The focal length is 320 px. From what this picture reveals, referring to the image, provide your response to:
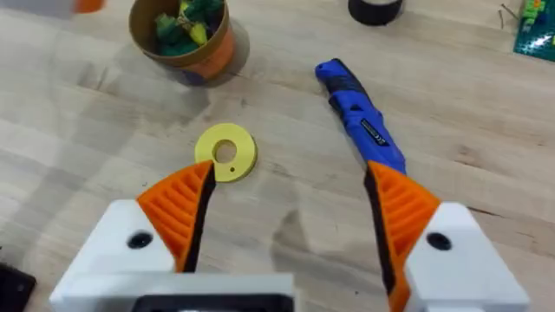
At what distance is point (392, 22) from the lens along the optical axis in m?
0.51

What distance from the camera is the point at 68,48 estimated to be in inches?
21.94

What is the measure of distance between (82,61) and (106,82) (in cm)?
6.5

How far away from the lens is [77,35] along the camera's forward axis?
56.3 centimetres

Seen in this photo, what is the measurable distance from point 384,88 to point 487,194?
205 millimetres

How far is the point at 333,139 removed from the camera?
471 mm

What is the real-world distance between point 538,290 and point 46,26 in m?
0.87

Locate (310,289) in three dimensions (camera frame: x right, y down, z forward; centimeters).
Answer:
(3.8, 18.4, 42.1)

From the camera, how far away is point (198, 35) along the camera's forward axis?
449mm

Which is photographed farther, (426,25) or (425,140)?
(426,25)

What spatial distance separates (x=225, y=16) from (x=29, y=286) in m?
0.47

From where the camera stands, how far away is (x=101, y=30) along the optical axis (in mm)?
561

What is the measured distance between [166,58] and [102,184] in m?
0.22

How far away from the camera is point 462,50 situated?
49.0 cm

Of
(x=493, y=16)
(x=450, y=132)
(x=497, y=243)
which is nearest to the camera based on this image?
(x=497, y=243)

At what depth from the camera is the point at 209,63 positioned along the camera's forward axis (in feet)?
1.50

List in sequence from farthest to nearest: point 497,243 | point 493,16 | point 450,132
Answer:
point 493,16
point 450,132
point 497,243

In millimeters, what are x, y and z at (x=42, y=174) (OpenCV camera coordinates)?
(-375, 36, 497)

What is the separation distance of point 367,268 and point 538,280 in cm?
21.2

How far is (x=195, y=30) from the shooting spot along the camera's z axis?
45.2 centimetres

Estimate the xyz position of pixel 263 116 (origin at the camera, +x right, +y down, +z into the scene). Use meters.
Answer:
(-0.028, -0.054, 0.490)

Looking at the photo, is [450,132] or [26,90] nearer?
[450,132]

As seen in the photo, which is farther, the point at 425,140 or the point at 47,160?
the point at 47,160
